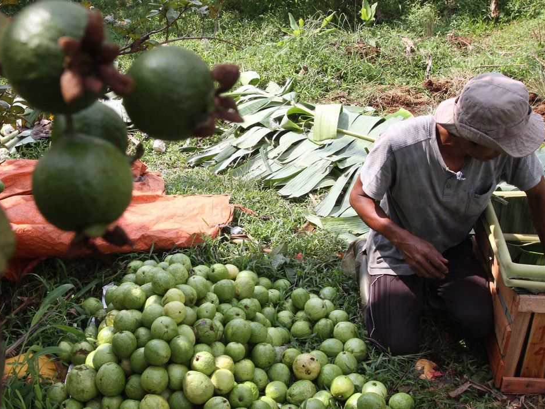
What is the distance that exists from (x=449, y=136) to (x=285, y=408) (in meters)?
1.49

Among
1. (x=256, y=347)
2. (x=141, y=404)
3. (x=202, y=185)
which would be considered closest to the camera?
(x=141, y=404)

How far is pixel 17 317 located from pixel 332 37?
489 centimetres

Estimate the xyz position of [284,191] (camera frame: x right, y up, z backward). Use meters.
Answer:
(0.09, 0.10, -4.27)

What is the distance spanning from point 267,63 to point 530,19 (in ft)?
11.4

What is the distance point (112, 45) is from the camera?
578mm

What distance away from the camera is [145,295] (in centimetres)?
270

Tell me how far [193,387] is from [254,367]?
411 mm

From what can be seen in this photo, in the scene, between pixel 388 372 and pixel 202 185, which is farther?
pixel 202 185

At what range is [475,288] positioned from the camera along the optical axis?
288 centimetres

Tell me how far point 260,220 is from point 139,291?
1430 mm

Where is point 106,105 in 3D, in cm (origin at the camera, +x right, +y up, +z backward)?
(-24, 14, -78)

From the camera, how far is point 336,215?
12.9 feet

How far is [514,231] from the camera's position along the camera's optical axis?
10.4 ft

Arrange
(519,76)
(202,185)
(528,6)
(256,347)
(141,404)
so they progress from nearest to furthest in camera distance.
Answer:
1. (141,404)
2. (256,347)
3. (202,185)
4. (519,76)
5. (528,6)

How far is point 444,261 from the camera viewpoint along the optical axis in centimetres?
276

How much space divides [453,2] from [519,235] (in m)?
5.29

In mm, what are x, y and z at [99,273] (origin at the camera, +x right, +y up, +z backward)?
(-1035, -412, -3225)

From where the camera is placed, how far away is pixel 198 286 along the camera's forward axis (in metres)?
2.75

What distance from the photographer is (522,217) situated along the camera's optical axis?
312 centimetres

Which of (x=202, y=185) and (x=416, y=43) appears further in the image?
(x=416, y=43)

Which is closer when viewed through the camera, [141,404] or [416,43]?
[141,404]

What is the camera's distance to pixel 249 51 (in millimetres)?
6544
